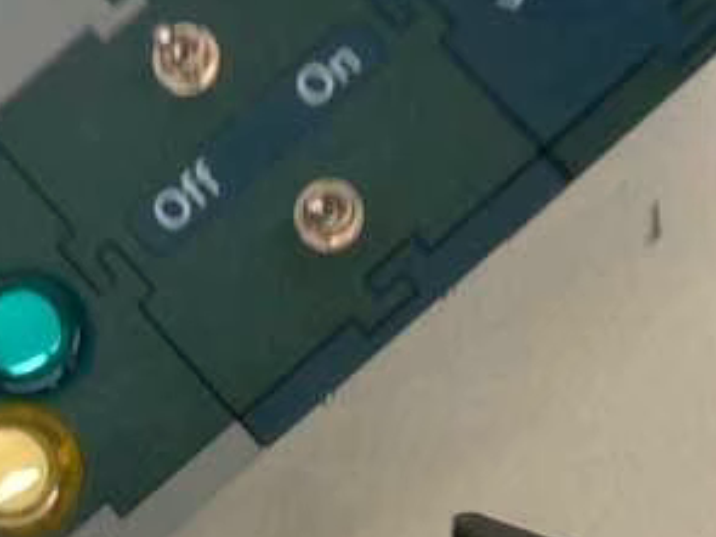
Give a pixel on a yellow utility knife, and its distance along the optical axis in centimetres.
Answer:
I don't see any yellow utility knife in this image.
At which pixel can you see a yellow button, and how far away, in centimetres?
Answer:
column 18, row 470, 24cm
